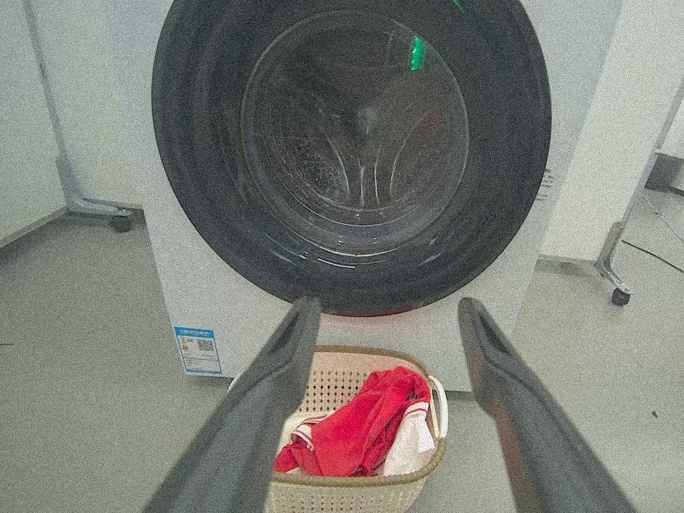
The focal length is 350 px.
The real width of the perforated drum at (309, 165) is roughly eleven inches.
